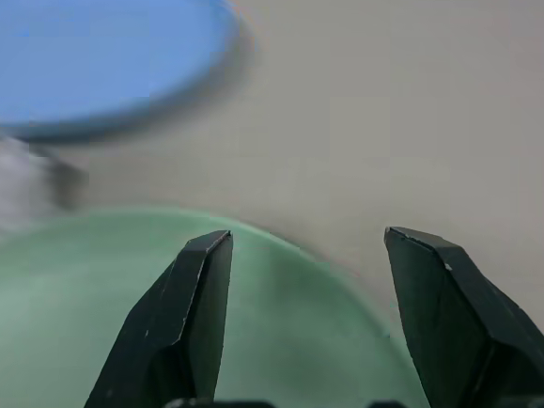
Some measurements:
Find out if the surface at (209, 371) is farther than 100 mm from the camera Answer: No.
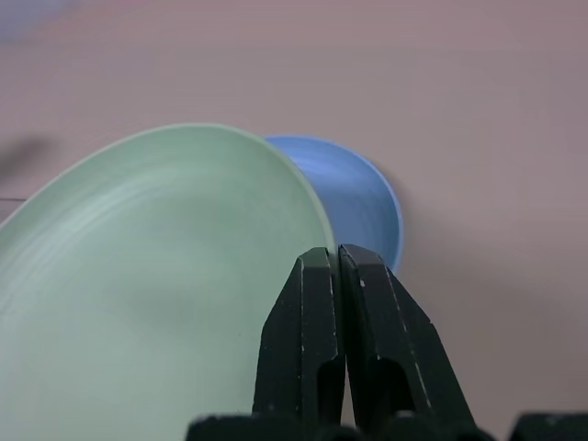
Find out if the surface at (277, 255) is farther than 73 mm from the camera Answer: Yes.
